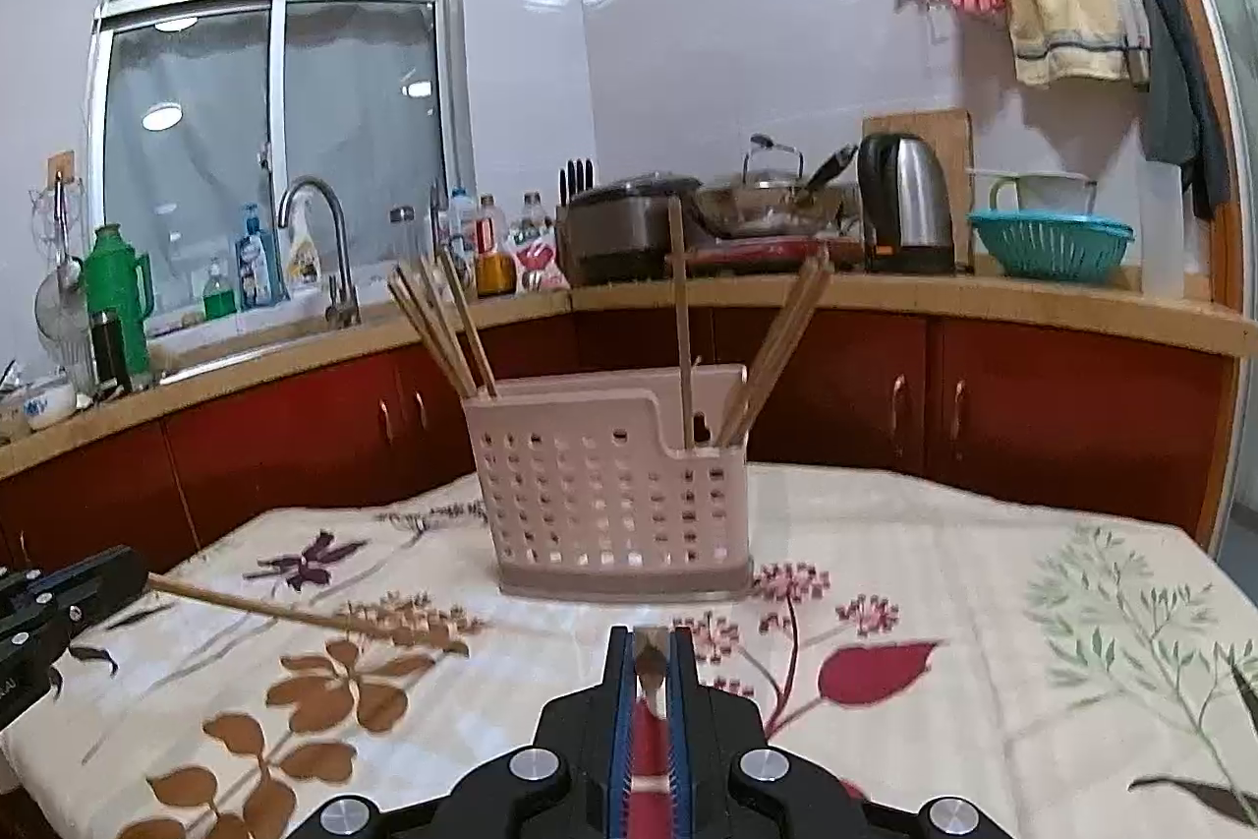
Estimate the perforated holder's real width, not how big it looks in the image.

The span of the perforated holder from edge to edge is 18 cm.

In this picture, how far from the camera is the teal colander?

The depth of the teal colander is 74 cm.

Tell me how far it is between the chopstick near <811, 281> and the teal colander near <1035, 246>.

As the crow flies, the chopstick near <811, 281> to the teal colander near <1035, 246> is 75 cm.

